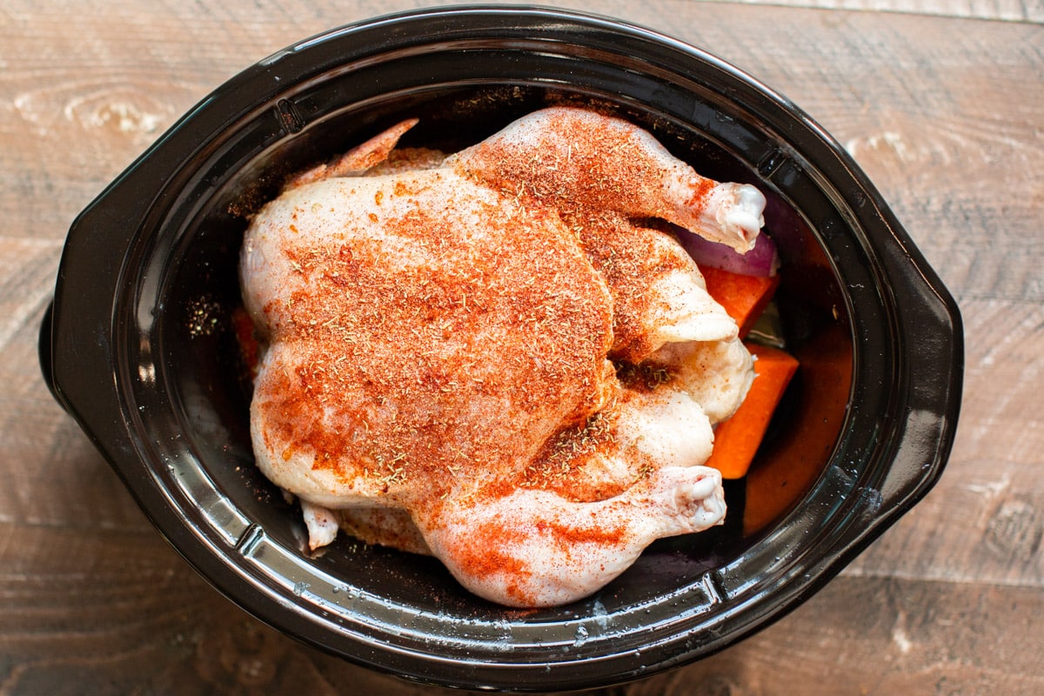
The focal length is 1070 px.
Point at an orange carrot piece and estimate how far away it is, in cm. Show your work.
Position in the image: (752, 412)
Edges: (722, 476), (782, 351)
Size in the image = √((782 - 722)² + (476 - 351)²) = 139 px
Actual size ≈ 6.0 cm
Depth = focal length × actual size / size in the image = 1070 × 6.0 / 139 = 46.2 cm
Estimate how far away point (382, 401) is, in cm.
40.5
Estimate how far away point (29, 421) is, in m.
0.504
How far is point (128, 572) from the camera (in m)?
0.511
